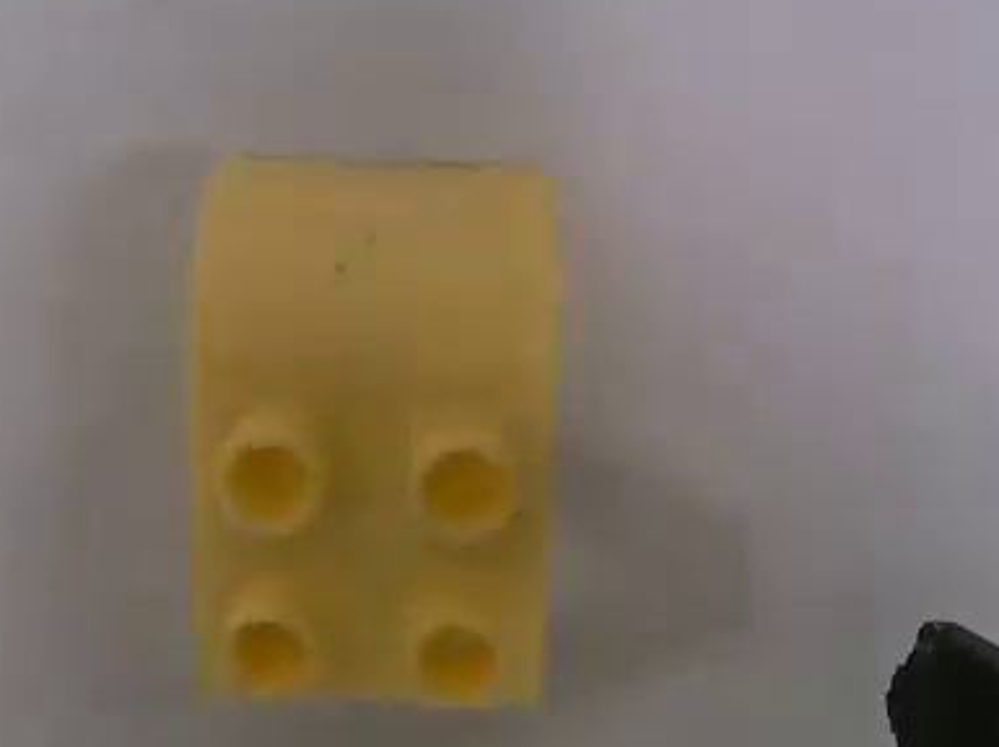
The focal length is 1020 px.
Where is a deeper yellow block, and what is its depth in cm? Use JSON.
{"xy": [372, 302], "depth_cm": 8.3}
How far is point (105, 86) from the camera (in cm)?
9.9
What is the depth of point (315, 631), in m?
0.089
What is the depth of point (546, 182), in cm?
9.3
